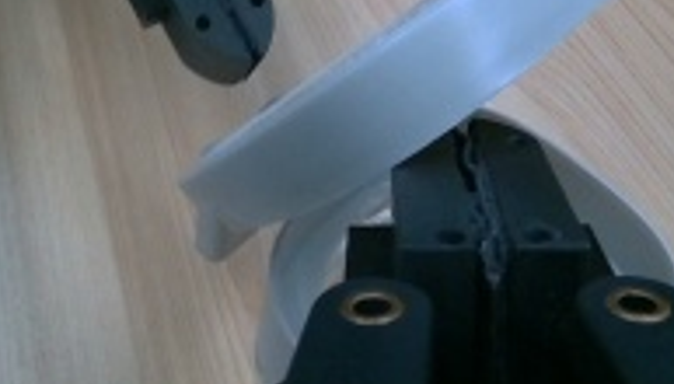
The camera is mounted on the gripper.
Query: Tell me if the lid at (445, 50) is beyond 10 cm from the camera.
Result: no
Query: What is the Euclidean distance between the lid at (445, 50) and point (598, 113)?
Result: 25.4 cm
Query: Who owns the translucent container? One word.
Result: Unknown
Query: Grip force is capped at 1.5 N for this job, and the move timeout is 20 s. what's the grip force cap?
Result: The grip force cap is 1.5 N.
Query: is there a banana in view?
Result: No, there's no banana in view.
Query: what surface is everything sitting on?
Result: Light wood-grain surface
